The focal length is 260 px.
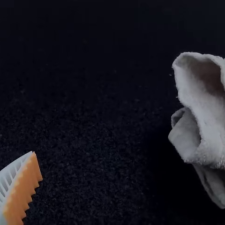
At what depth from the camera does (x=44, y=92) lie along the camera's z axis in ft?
0.70

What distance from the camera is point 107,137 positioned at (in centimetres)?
19.3

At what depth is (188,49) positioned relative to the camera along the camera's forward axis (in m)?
0.30

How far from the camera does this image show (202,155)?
0.471 ft

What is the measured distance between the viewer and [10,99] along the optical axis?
0.20 m

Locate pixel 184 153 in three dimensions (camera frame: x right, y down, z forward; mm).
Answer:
(45, 26, 157)

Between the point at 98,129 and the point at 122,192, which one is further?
the point at 98,129

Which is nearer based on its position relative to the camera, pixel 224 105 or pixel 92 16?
pixel 224 105

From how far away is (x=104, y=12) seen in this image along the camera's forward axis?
1.091 ft

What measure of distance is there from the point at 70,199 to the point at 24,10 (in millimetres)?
270

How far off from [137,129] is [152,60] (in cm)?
9.9

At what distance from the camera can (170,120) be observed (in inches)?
8.47

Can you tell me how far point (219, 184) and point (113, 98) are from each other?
113 millimetres

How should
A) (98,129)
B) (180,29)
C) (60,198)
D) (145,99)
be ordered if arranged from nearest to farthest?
(60,198) → (98,129) → (145,99) → (180,29)

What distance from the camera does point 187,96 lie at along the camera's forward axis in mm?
172

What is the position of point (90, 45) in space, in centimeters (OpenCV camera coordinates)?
(-2.5, -7.2, 27.0)

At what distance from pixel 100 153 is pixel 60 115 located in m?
0.04

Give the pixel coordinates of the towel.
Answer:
[211,121]
